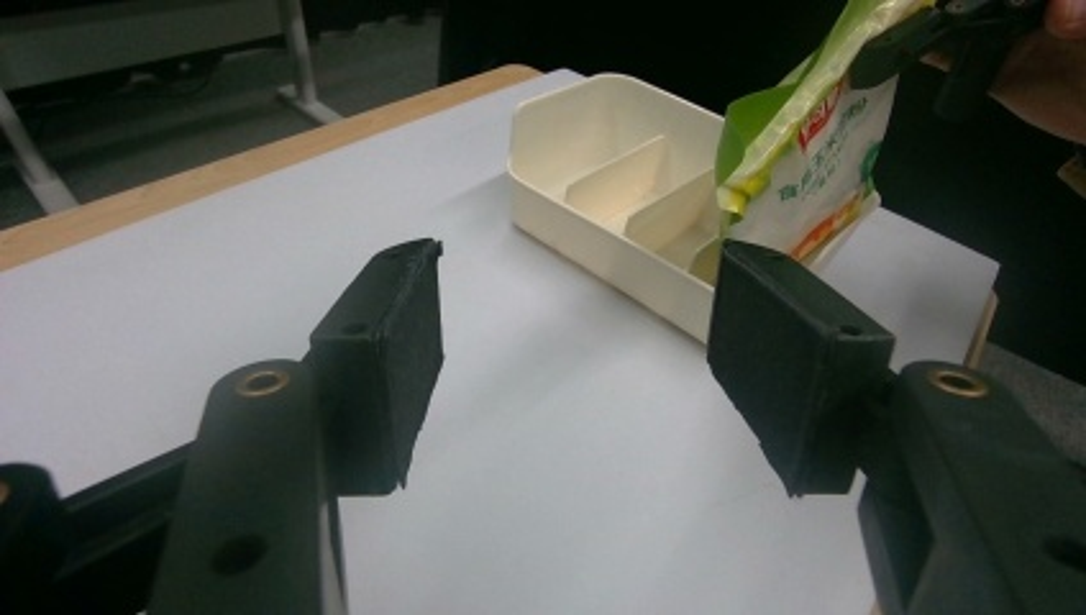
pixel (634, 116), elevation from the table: 2.7 inches
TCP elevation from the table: 7.8 inches
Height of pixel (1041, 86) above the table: 7.0 inches
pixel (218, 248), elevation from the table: 0.0 inches
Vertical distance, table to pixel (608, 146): 1.5 inches
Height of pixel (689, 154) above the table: 2.3 inches
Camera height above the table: 10.5 inches
